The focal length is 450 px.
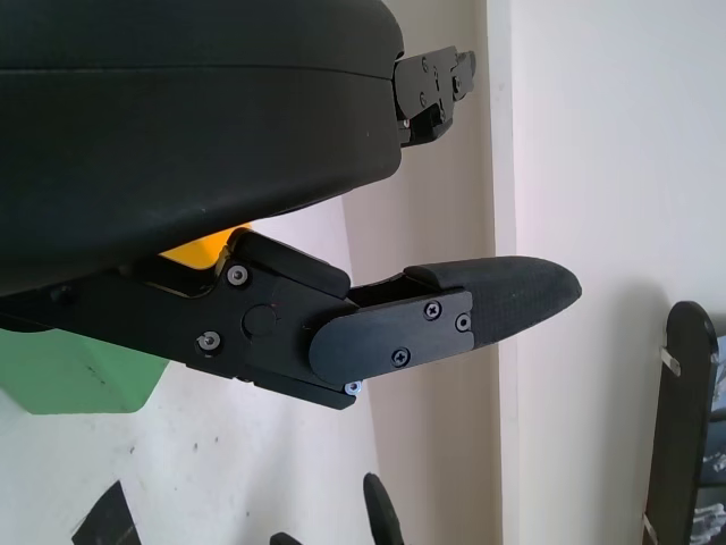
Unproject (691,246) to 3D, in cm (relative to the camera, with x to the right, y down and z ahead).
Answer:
(50.3, -3.4, 67.3)

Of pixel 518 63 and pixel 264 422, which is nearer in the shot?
pixel 264 422

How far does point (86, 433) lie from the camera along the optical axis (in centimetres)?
18.9

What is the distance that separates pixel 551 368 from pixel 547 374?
0.012 m

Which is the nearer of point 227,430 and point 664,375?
point 227,430

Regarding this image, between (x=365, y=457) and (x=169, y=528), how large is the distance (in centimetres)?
45.3

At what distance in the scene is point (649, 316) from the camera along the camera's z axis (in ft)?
2.323

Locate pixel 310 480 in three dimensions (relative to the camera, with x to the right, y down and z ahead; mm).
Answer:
(-52, 213, 445)

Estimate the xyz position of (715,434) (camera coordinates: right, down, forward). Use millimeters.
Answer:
(513, 239, 640)

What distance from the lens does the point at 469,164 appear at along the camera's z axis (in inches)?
22.44

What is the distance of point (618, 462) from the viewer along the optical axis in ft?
2.622

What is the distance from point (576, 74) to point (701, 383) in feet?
1.583

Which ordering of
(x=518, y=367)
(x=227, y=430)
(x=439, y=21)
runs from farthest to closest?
(x=518, y=367) > (x=439, y=21) > (x=227, y=430)

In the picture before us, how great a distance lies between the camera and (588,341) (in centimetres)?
71.4

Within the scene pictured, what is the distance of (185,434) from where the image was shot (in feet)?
0.844

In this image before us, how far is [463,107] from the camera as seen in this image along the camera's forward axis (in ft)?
1.789

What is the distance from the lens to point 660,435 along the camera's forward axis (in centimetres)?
76.1

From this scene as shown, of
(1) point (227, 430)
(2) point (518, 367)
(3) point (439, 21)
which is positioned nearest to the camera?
(1) point (227, 430)

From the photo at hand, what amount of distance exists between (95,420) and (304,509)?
0.293 meters

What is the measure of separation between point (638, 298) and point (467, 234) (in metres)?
0.321

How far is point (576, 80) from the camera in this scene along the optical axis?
23.08 inches

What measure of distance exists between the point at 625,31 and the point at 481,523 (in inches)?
30.43

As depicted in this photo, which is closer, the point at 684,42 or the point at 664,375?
the point at 684,42
